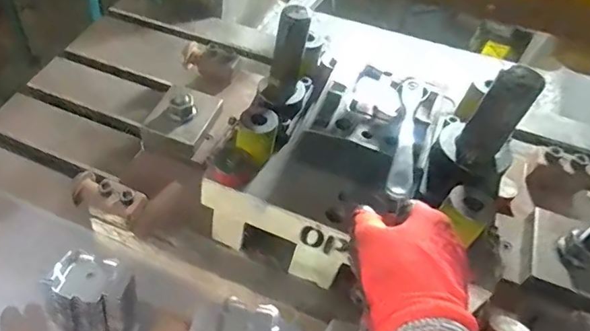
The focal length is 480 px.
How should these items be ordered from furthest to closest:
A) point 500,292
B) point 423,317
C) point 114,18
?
point 114,18, point 500,292, point 423,317

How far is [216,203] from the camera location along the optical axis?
0.528 metres

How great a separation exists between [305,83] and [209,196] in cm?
18.1

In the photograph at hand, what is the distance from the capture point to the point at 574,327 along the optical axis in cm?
59.7

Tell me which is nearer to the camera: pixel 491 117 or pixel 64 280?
pixel 64 280

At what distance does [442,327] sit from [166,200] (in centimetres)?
39.0

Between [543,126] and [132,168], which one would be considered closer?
[132,168]

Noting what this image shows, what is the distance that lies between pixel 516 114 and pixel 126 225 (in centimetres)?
41.7

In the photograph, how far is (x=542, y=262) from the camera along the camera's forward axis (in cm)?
58.9

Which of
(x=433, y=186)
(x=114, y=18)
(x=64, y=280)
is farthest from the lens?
(x=114, y=18)

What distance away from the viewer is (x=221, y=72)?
0.736 meters

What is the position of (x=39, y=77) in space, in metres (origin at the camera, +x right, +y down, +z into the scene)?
(-0.425, -0.148, 0.734)

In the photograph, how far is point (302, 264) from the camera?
1.799 feet

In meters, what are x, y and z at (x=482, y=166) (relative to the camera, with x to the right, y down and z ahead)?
(0.178, 0.001, 0.536)

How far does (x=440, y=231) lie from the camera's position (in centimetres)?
36.6

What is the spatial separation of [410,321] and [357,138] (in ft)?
0.753

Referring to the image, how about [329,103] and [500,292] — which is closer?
[329,103]

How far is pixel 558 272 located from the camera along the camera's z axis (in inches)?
23.15

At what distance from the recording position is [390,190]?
40.4cm

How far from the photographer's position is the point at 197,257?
563mm

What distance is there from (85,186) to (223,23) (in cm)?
52.9

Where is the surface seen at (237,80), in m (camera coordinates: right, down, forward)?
(-0.095, -0.134, 0.755)

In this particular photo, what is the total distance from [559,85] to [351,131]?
82.5 cm
